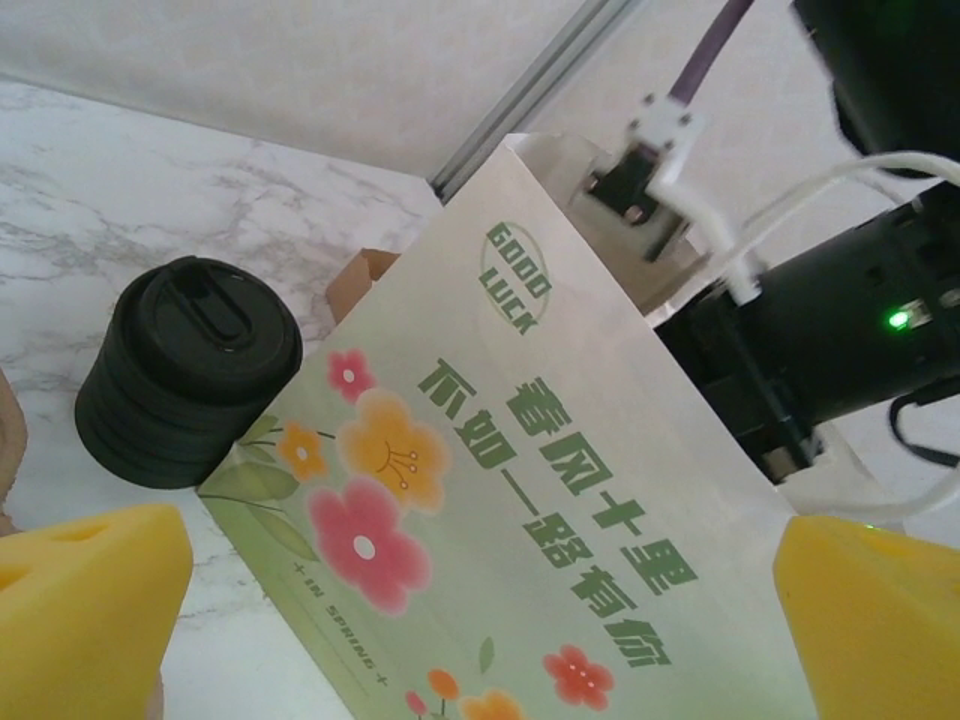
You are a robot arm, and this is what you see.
### Project the fingertip-to-flowered bag near x=491, y=506 vector onto the approach axis: how long is it?
10.0 cm

### What left-right shift would put the TCP in line with the flowered bag near x=491, y=506?
right by 0.2 cm

